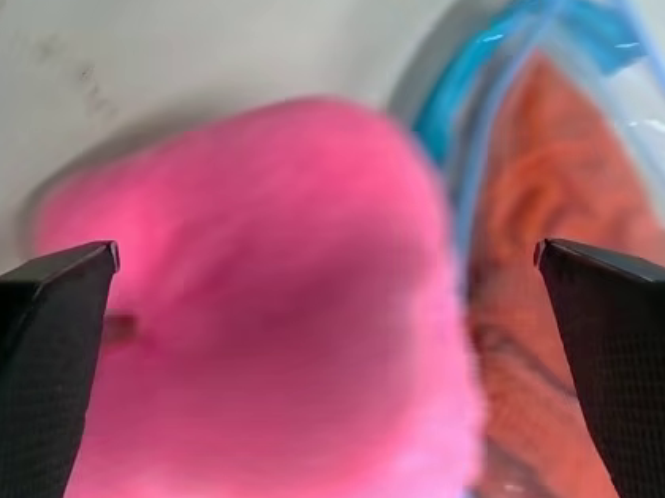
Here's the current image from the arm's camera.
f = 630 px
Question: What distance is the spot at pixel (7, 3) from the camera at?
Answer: 151mm.

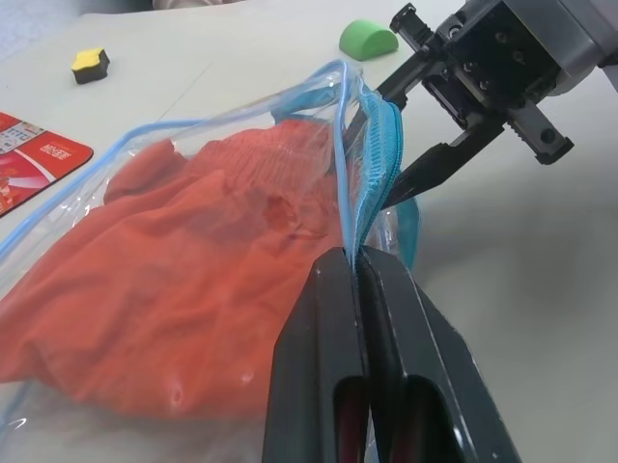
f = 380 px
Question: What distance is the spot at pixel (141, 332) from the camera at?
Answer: 148mm.

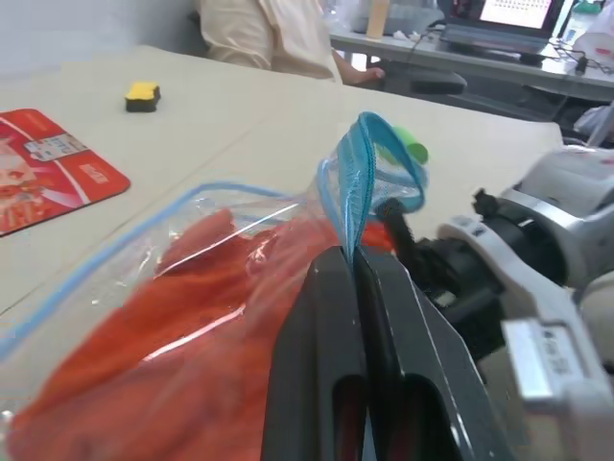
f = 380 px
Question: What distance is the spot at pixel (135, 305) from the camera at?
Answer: 211mm.

